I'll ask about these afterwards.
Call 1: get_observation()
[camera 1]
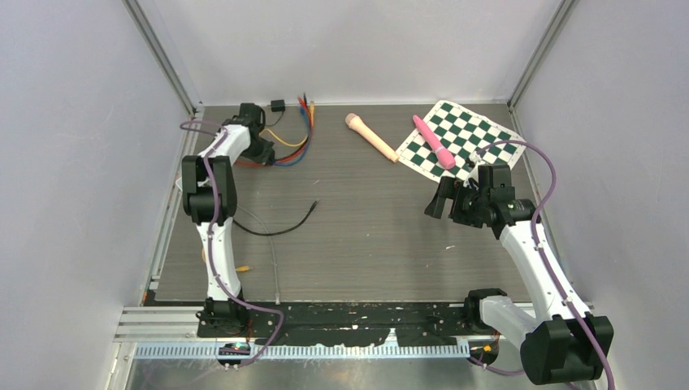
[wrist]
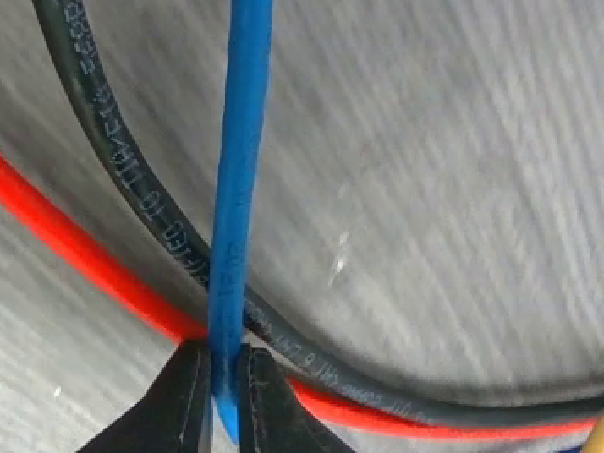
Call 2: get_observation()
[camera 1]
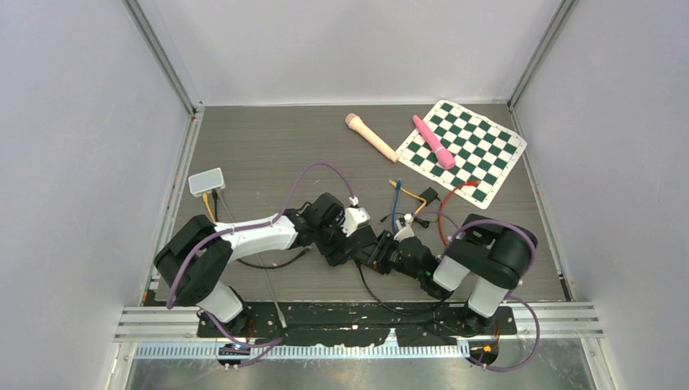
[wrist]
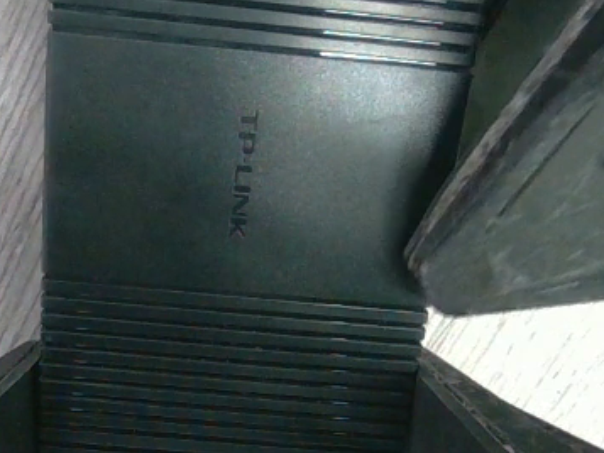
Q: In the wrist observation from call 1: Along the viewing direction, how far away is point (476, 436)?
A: 19.9 centimeters
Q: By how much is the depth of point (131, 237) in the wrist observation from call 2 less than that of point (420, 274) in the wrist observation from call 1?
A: 4.9 centimeters
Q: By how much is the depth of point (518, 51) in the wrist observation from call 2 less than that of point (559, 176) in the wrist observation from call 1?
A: 3.7 centimeters
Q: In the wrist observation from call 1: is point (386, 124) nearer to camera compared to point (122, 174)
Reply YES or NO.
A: NO
